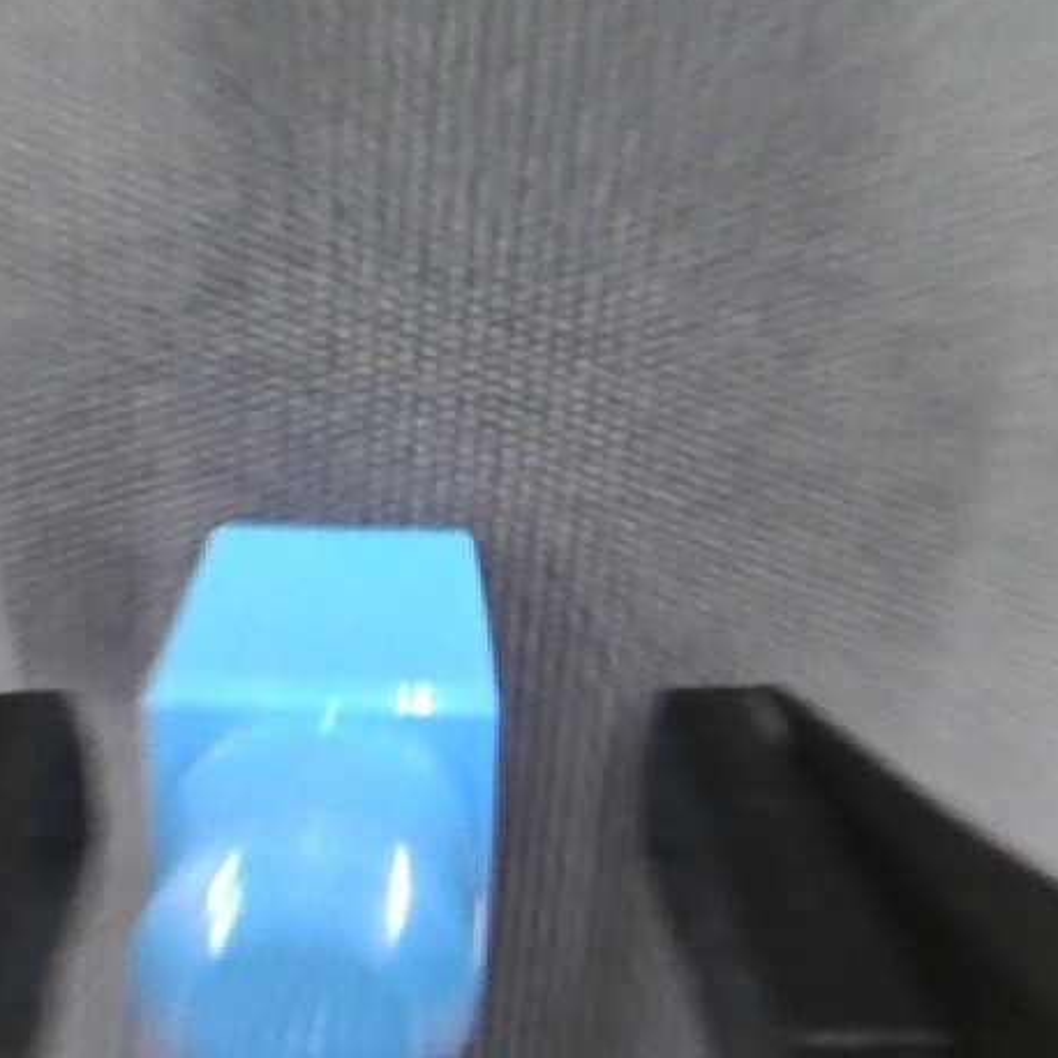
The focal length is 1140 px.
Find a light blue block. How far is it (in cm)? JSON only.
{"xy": [324, 677], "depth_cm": 9.9}
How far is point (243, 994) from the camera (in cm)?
8.1
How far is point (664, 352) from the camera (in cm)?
12.1
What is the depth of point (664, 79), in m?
0.112
